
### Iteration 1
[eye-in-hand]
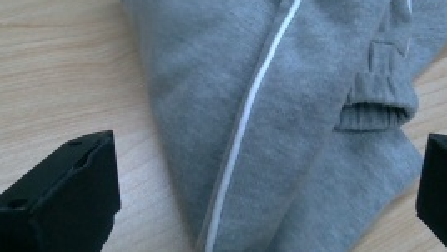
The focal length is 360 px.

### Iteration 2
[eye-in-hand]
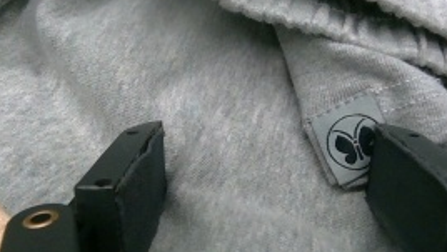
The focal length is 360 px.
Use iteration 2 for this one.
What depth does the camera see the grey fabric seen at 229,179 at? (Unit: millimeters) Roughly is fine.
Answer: 91 mm
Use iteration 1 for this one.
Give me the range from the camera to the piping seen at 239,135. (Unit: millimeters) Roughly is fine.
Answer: 119 mm
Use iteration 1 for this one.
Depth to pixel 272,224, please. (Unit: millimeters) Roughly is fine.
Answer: 120 mm
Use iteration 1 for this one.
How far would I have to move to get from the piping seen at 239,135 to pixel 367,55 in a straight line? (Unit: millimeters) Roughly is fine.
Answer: 93 mm
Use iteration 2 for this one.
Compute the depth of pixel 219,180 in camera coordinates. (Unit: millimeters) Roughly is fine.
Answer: 90 mm
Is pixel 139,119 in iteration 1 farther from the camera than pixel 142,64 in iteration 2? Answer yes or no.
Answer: yes
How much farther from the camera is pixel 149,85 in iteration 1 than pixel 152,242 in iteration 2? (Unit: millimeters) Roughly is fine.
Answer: 84 mm
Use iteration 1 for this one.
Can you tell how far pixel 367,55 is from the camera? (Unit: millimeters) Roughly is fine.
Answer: 174 mm
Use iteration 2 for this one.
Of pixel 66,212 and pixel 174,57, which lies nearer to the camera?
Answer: pixel 66,212
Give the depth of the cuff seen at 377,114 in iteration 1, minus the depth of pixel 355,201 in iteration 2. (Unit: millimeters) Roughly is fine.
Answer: 79 mm
